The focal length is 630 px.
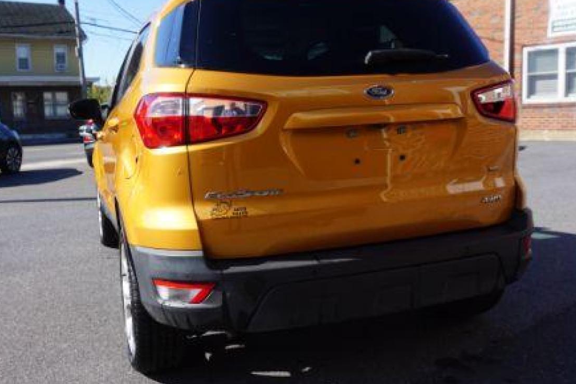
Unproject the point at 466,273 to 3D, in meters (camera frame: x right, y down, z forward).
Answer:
(0.79, 0.36, 2.85)

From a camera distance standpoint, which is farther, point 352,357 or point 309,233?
point 352,357

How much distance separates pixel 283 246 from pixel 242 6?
1.08 meters

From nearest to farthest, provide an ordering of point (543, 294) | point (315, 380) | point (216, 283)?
1. point (216, 283)
2. point (315, 380)
3. point (543, 294)

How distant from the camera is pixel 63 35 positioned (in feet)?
127

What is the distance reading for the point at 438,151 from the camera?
289 centimetres

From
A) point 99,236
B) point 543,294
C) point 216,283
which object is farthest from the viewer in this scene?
point 99,236

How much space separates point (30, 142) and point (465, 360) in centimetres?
3281

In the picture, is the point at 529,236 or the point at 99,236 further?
the point at 99,236

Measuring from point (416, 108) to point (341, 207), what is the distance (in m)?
0.56

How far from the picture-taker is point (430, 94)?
283cm

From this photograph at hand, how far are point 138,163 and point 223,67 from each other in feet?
1.91

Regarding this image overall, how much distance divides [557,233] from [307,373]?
3.86 meters

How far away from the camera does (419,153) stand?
284 centimetres

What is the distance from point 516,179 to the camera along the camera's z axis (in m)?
3.17

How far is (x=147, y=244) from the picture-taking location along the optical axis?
2641mm

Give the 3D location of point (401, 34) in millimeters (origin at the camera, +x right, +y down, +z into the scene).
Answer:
(541, -756, 3057)

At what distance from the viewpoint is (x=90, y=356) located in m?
3.39

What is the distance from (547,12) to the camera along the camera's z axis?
1793 centimetres

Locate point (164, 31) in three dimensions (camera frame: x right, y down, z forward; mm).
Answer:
(-597, -774, 2996)

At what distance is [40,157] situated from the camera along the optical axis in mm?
18805

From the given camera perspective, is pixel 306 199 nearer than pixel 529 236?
Yes

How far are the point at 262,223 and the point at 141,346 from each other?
0.95 m
